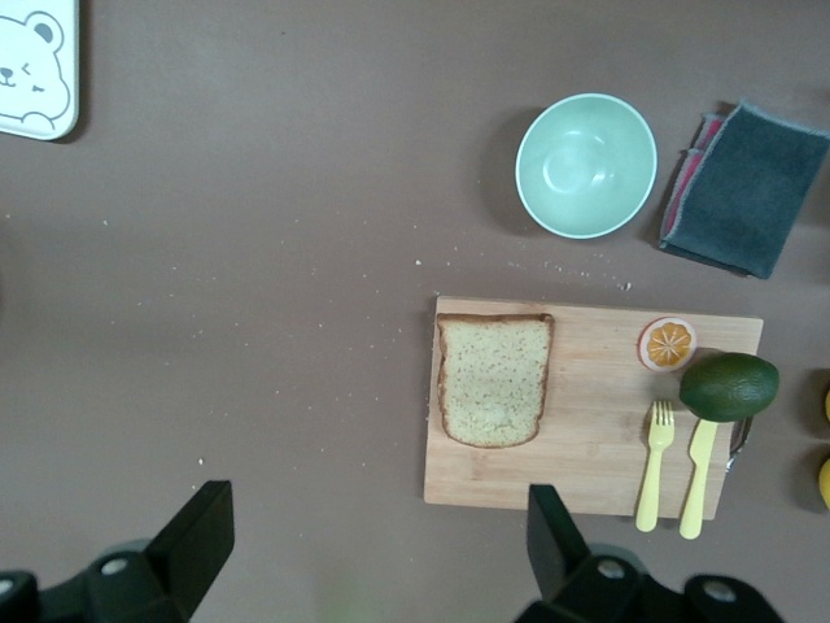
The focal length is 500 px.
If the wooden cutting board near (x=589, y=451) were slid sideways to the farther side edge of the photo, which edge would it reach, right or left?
Left.
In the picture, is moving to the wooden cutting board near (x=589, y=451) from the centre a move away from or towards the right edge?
Towards.
